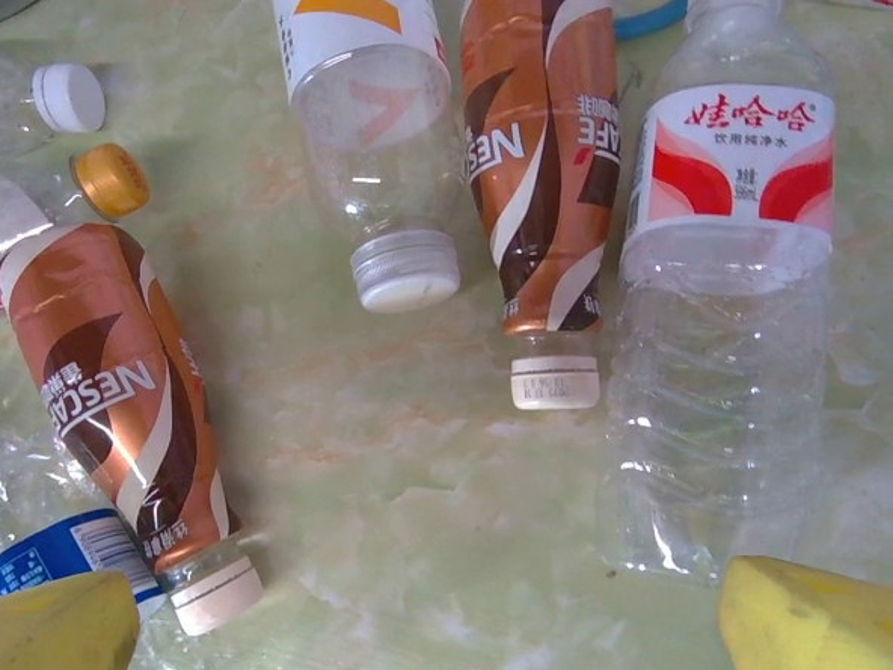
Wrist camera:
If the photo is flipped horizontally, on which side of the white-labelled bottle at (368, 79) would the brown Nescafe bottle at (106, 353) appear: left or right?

Right

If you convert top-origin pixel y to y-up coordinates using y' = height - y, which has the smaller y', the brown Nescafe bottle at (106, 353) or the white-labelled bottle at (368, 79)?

The brown Nescafe bottle

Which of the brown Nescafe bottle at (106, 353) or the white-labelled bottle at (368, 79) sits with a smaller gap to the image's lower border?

The brown Nescafe bottle

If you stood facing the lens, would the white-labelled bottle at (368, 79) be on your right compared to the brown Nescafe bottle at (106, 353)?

No

